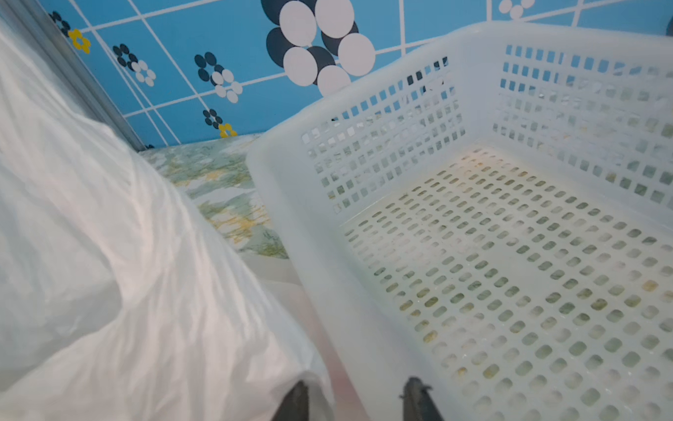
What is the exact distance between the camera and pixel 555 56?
25.7 centimetres

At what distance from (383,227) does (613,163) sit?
0.186 metres

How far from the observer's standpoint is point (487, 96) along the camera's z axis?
324mm

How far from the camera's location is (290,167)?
0.923 ft

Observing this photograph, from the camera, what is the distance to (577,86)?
25.0 centimetres

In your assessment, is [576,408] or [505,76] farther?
[505,76]

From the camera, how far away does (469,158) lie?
1.092ft

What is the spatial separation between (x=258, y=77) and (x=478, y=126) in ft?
1.180

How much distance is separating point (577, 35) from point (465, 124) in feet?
0.393

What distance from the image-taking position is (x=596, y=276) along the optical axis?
209mm

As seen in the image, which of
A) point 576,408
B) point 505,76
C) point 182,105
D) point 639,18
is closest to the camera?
point 576,408

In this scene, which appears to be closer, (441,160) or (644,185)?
(644,185)

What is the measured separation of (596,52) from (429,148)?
0.490 ft

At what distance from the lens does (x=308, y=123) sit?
28.4 centimetres

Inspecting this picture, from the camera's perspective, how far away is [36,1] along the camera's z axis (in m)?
0.562

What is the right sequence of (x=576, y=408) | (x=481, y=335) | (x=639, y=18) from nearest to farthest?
(x=576, y=408)
(x=481, y=335)
(x=639, y=18)

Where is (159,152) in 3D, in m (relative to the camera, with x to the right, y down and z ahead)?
(-0.330, -0.103, 0.637)

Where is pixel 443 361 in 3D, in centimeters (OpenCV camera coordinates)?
(7.0, 9.0, 20.8)

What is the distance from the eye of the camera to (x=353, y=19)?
0.443 metres

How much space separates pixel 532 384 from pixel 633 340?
0.062 m

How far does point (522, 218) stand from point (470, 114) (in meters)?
0.128

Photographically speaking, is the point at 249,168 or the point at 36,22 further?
the point at 36,22

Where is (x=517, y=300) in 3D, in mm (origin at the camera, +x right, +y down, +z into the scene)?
(123, 56, 216)
